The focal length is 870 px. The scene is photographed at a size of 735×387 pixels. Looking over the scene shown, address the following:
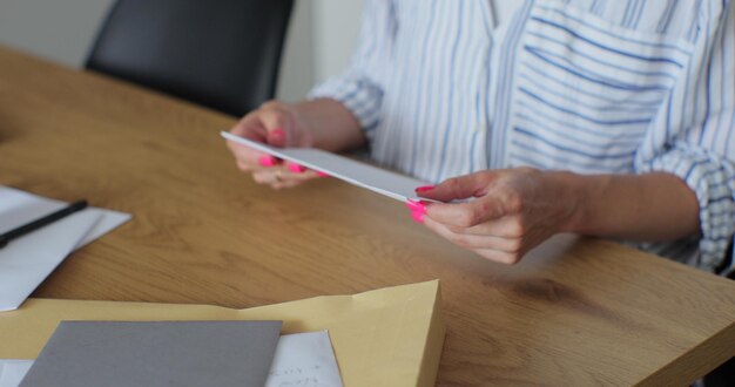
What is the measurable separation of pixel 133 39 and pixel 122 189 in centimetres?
58

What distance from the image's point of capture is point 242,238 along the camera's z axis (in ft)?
2.87

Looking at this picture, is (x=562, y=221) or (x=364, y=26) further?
(x=364, y=26)

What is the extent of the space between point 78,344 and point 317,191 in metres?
0.40

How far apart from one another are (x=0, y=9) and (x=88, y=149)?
159 centimetres

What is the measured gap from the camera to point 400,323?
0.65 meters

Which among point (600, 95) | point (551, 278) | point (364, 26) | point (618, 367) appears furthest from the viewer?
point (364, 26)

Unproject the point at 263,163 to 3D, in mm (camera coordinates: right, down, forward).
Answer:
(-116, -33, 968)

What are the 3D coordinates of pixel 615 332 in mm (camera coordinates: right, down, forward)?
(205, 115, 718)

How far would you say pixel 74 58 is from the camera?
2.69 metres

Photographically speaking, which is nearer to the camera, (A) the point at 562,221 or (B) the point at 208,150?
(A) the point at 562,221

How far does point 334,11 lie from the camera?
2594 millimetres

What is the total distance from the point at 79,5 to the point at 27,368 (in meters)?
2.19

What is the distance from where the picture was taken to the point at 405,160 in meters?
1.19

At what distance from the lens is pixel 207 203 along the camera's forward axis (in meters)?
0.95

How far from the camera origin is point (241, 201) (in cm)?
97

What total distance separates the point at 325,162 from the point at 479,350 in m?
0.30

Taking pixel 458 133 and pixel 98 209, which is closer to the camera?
pixel 98 209

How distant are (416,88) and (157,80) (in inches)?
20.7

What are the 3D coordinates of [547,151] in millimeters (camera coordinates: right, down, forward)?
(221, -51, 1065)

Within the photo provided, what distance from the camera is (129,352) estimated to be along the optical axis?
629mm

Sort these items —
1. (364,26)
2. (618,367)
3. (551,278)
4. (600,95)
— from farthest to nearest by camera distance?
(364,26) > (600,95) > (551,278) > (618,367)

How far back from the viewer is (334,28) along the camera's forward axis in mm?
2617
